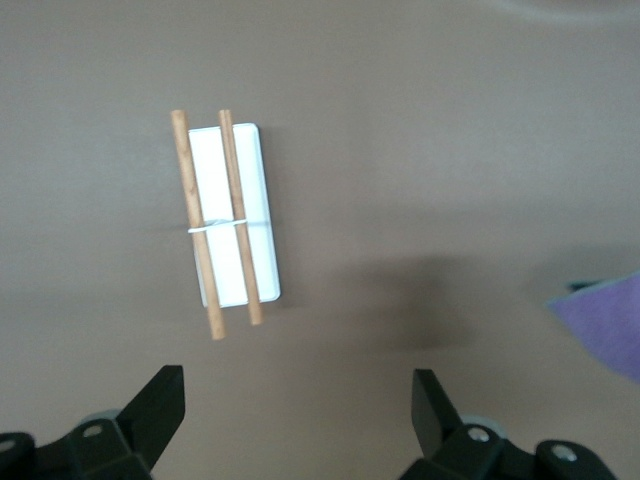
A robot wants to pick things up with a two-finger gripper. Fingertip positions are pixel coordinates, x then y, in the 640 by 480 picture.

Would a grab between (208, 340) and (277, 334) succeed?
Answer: No

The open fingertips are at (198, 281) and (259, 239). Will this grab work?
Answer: Yes

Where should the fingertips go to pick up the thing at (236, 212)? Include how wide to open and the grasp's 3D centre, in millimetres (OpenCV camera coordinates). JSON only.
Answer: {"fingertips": [[180, 236], [258, 218]], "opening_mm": 87, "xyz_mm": [-114, -18, 426]}

